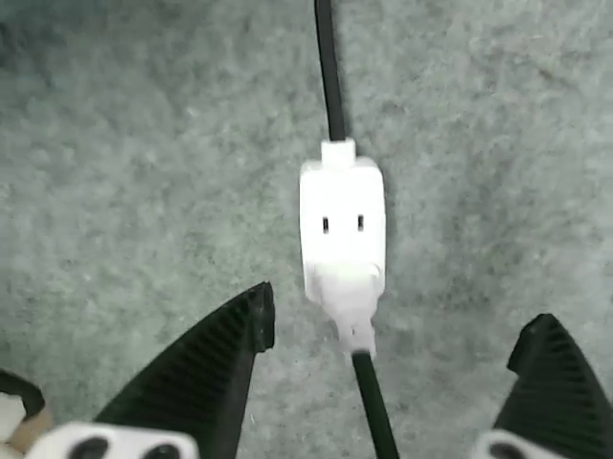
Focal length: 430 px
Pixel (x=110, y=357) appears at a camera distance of 0.191 m.
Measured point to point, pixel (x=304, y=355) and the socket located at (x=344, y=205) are 0.083 m apart.
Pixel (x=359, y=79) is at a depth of 0.147 m.
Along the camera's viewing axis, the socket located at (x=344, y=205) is 0.145 m out.
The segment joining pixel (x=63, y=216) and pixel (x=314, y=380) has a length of 0.126 m.
